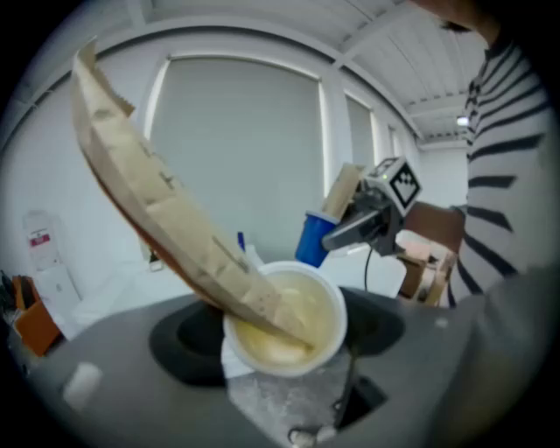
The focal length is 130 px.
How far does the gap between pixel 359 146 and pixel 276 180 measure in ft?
3.990

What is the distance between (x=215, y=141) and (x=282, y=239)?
0.935 meters

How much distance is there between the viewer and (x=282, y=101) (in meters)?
0.936

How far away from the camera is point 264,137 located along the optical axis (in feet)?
3.086

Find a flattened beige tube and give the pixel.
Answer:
(162, 210)

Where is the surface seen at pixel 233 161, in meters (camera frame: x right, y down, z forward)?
(-0.347, -0.456, 0.880)

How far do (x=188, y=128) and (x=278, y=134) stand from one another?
0.699 m

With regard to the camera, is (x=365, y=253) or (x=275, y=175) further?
(x=365, y=253)

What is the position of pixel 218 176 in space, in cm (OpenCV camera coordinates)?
(-44.3, -33.8, 85.6)

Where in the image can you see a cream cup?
[294, 325]

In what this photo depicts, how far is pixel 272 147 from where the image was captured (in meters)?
0.979

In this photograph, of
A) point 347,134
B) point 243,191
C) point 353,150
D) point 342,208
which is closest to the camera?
point 342,208

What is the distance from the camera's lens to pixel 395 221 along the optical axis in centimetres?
15.6

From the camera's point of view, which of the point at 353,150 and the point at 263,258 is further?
the point at 353,150

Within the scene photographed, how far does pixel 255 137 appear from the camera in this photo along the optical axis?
0.912 meters

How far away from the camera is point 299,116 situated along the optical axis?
1026 millimetres

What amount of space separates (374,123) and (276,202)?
1.904 metres

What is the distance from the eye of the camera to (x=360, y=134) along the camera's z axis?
134.9cm

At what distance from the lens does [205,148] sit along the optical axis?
781mm
